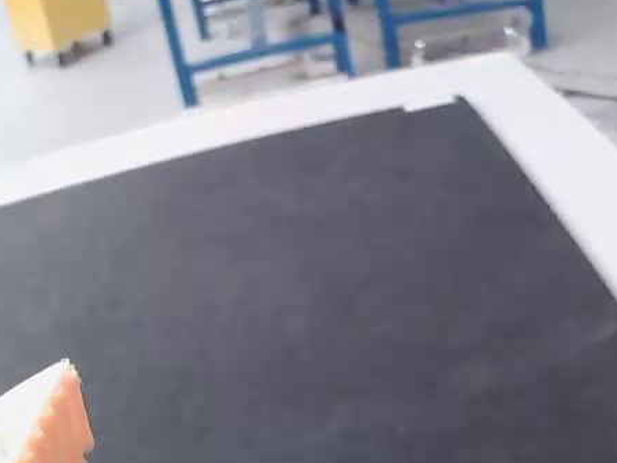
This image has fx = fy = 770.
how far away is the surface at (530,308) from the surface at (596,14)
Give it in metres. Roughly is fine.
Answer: Approximately 3.37 metres.
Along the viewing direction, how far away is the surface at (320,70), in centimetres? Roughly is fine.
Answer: Approximately 323 centimetres.
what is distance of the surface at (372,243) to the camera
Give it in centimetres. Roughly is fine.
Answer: Approximately 68 centimetres.
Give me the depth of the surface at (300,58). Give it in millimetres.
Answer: Approximately 3401 millimetres.
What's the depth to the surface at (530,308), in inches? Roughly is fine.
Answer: Approximately 22 inches.
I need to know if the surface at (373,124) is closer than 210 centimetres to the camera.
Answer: Yep.
